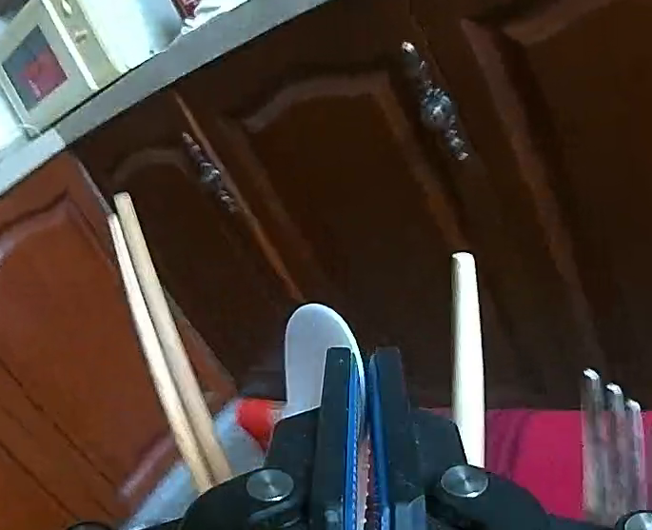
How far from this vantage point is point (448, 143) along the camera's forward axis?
0.641 metres

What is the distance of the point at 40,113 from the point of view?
54.01 inches

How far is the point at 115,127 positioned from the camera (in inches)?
37.53

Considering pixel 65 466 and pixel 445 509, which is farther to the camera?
pixel 65 466

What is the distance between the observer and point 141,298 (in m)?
0.165

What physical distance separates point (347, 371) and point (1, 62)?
1597 mm

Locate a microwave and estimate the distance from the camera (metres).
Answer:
(77, 37), 1.147 metres

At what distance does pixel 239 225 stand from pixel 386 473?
2.846 ft

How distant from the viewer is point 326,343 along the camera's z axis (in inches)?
5.35

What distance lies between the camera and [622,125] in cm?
51.8

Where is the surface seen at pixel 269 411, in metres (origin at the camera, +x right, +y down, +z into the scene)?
(-0.037, 0.097, 0.379)

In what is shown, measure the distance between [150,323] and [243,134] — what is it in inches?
26.56

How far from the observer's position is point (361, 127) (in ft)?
2.269

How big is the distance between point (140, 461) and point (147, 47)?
0.901 m

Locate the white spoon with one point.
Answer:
(314, 353)

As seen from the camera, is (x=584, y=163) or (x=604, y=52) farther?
(x=584, y=163)

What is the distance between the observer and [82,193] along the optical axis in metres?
1.095

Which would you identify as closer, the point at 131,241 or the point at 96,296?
the point at 131,241

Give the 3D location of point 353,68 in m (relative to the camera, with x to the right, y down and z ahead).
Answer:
(0.031, -0.224, 0.643)
